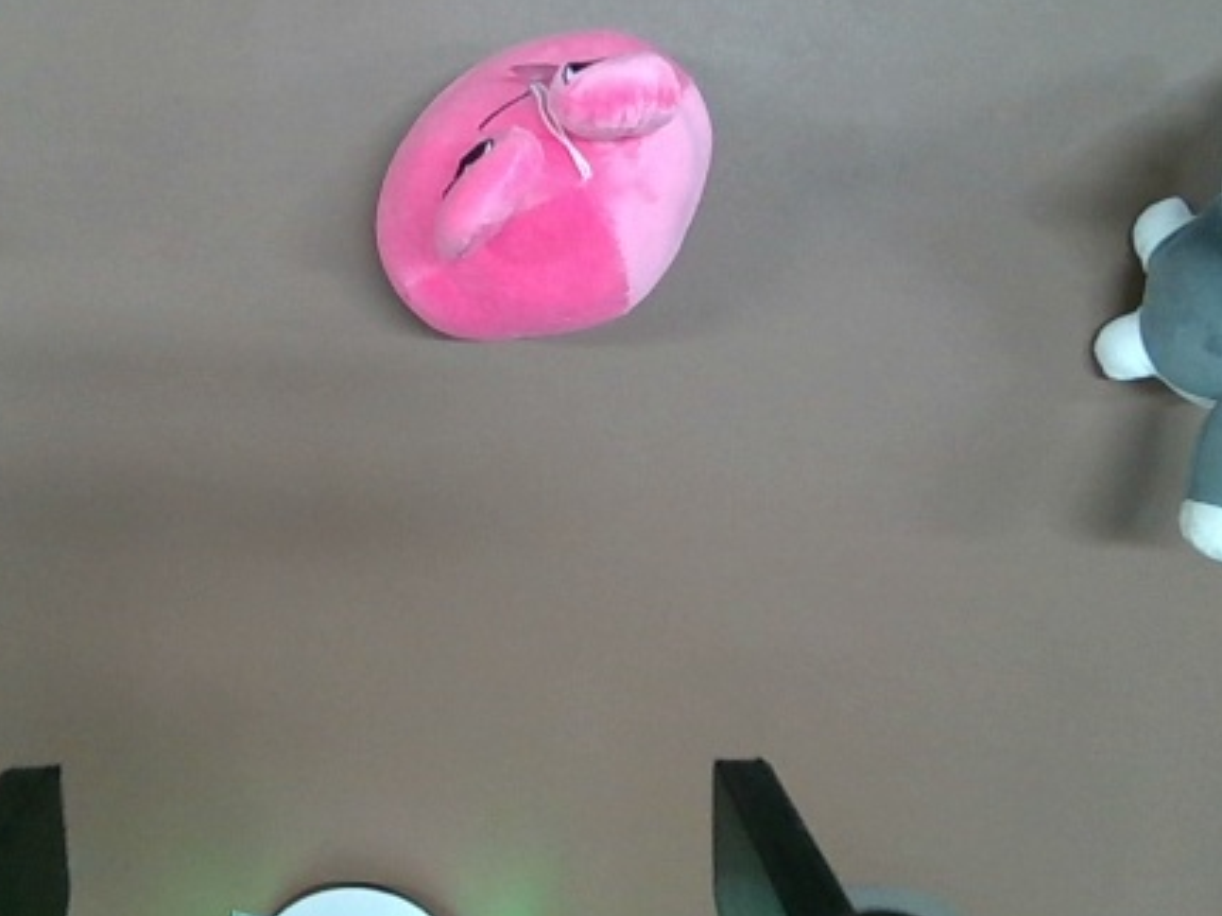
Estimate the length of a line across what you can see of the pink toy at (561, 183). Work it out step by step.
Real size ≈ 17.2 cm
Edges: (377, 207), (706, 166)
Size in the image = √((706 - 377)² + (207 - 166)²) = 332 px
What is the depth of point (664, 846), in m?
0.746
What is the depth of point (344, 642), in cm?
71.7
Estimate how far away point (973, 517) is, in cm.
69.6
